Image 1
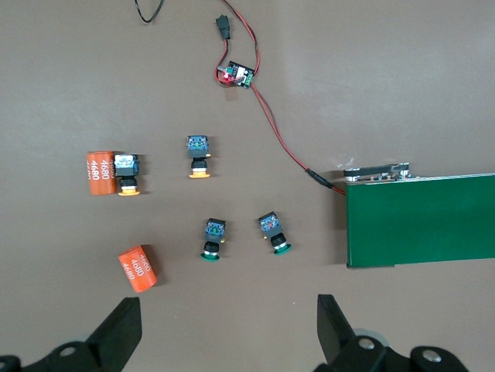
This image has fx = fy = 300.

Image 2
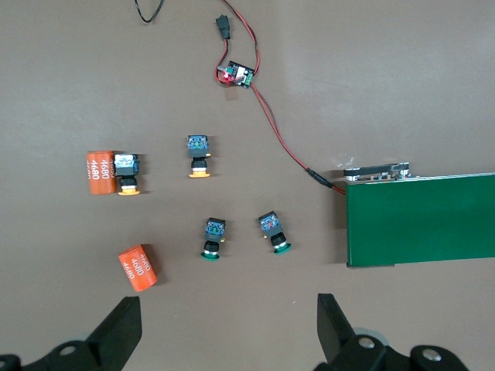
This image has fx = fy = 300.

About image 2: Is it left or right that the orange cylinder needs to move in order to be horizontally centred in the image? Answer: right
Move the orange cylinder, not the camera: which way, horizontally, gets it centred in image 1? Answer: right
